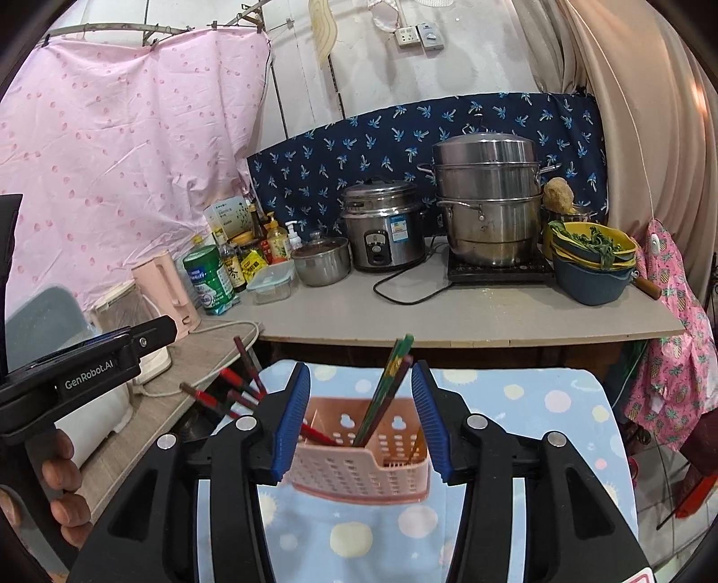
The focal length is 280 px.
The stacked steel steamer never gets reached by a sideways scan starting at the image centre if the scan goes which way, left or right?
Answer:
left
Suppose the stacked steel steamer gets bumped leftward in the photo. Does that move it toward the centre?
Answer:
yes
